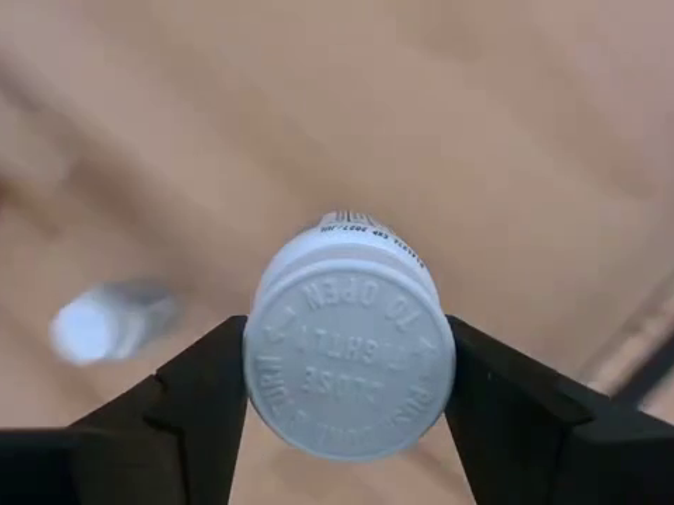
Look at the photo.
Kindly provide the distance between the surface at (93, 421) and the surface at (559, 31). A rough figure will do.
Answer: 21 cm
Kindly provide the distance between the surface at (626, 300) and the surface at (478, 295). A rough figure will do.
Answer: 6 cm
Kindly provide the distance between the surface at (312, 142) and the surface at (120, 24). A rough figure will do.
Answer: 10 cm
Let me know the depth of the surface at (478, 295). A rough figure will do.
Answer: 20 cm
